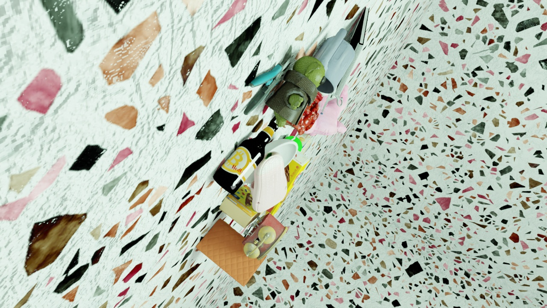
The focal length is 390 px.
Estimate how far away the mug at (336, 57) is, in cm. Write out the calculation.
Edges: (345, 29), (322, 92)
Real span parallel to the image plane: about 15.3 cm
Span in the image = sqrt((345 - 322)^2 + (92 - 29)^2) = 67 px
Distance = focal length * real span / span in the image = 390 * 15.3 / 67 = 89.1 cm
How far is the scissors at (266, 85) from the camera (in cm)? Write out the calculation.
Edges: (290, 57), (246, 114)
Real span parallel to the image plane: about 13.4 cm
Span in the image = sqrt((290 - 246)^2 + (114 - 57)^2) = 72 px
Distance = focal length * real span / span in the image = 390 * 13.4 / 72 = 72.6 cm
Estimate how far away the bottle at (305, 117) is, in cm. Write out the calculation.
Edges: (286, 124), (320, 92)
Real span parallel to the image plane: about 11.2 cm
Span in the image = sqrt((320 - 286)^2 + (124 - 92)^2) = 47 px
Distance = focal length * real span / span in the image = 390 * 11.2 / 47 = 92.9 cm
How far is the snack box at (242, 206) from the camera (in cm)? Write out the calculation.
Edges: (225, 213), (250, 188)
Real span parallel to the image plane: about 10.0 cm
Span in the image = sqrt((250 - 225)^2 + (213 - 188)^2) = 35 px
Distance = focal length * real span / span in the image = 390 * 10.0 / 35 = 111.4 cm
